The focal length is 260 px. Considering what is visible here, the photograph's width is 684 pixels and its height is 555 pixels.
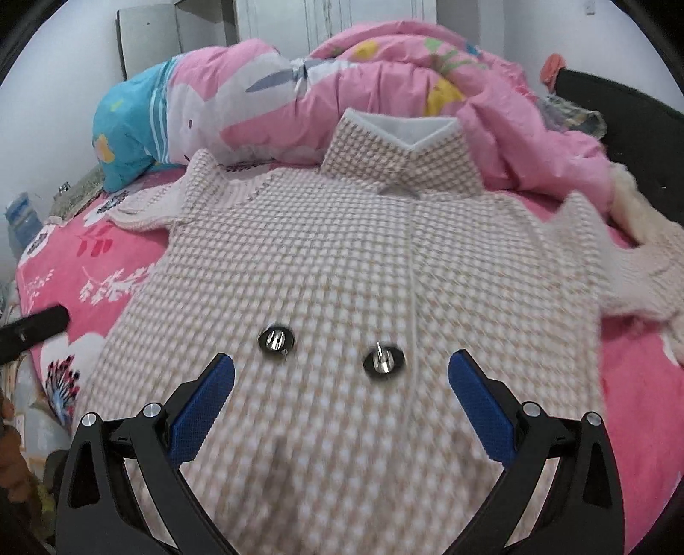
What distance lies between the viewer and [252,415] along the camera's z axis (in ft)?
0.485

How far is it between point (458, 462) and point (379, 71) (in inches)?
19.78

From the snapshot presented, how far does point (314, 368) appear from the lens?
6.71 inches

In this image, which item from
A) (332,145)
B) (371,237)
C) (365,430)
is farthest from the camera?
(332,145)

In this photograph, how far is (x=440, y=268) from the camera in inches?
9.06

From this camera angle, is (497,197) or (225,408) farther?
(497,197)

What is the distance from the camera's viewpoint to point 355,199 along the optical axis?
1.091 feet

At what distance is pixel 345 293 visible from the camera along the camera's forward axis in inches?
8.28

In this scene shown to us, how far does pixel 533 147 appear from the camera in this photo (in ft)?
0.932

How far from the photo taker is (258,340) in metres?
0.187

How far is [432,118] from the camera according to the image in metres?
0.304

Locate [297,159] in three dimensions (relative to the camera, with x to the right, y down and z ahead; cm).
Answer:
(-7.8, -22.7, 44.7)

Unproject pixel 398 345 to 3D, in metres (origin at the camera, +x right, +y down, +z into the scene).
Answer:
(0.040, 0.043, 0.174)

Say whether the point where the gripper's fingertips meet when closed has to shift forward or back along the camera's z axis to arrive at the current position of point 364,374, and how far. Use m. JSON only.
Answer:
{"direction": "forward", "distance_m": 0.035}

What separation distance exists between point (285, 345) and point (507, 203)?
33.0 cm

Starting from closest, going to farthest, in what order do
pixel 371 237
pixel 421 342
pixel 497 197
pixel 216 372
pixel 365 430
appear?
pixel 216 372 < pixel 365 430 < pixel 421 342 < pixel 371 237 < pixel 497 197

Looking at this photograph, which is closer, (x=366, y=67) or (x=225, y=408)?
(x=225, y=408)

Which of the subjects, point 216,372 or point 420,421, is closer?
point 216,372

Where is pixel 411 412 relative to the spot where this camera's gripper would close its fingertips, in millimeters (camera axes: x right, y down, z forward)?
(42, 43, 14)

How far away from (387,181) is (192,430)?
0.355 metres

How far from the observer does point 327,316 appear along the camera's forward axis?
198 mm

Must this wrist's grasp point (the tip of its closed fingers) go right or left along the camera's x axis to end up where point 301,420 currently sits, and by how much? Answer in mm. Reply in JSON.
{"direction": "left", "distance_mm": 24}

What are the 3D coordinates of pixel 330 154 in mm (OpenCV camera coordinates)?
(-14, -195, 370)

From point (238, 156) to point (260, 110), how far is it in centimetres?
13.8

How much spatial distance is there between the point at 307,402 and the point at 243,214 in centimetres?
25.0

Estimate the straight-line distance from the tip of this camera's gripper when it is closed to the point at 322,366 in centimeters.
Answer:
4.8

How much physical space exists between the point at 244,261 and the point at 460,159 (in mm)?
302
